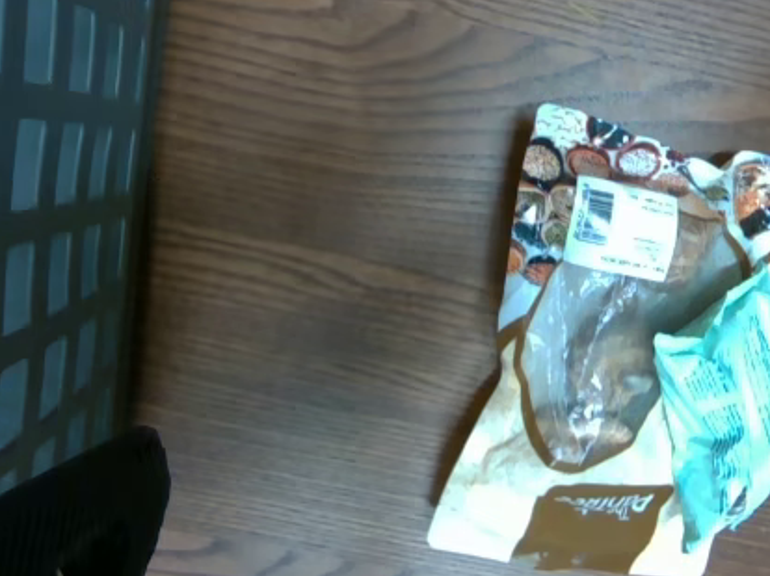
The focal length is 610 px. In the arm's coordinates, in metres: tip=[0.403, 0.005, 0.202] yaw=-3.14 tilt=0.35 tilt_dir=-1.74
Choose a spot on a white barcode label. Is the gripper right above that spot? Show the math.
White barcode label: pixel (620, 240)
Spot straight below the gripper: (450, 270)
Error right in the picture ≈ 0.076 m
Error up in the picture ≈ 0.019 m
Picture right, in the arm's axes = (cos(yaw), sin(yaw)) = (cos(-3.14), sin(-3.14)) = (-1.000, -0.002)
Picture up, in the arm's axes = (-sin(yaw), cos(yaw)) = (0.002, -1.000)
Move = error right × picture right + error up × picture up = 0.076 × (-1.000, -0.002) + 0.019 × (0.002, -1.000) = (-0.076, -0.019) m
New position = tip + move = (0.403, 0.005) + (-0.076, -0.019) = (0.327, -0.014) m
Length of the move = √((-0.076)² + (-0.019)²) = 0.078 m
Lined up (within 0.02 m)? 0.078 ≥ 0.02, so no
